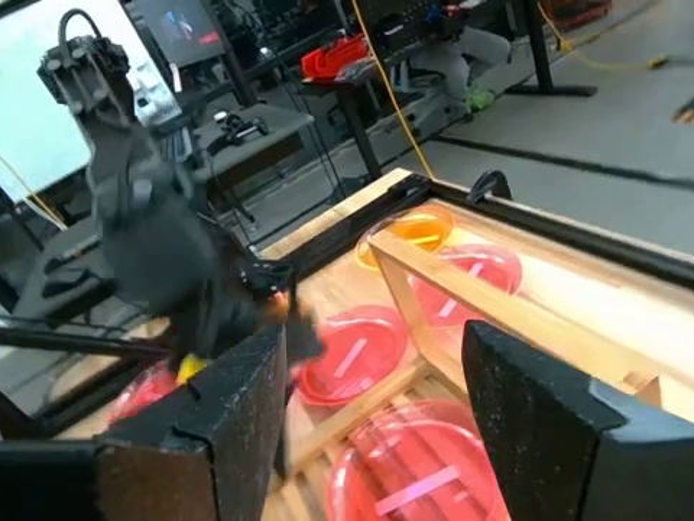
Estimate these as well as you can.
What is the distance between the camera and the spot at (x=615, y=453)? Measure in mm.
About 57 millimetres.
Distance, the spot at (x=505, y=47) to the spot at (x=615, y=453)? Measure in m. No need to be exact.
About 3.98 metres.
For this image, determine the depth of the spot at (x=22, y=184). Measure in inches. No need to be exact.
About 117 inches.
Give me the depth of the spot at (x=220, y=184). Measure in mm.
About 1024 millimetres.
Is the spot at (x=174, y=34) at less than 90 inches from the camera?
Yep.
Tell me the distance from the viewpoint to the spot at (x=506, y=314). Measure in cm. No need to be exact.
About 28 centimetres.
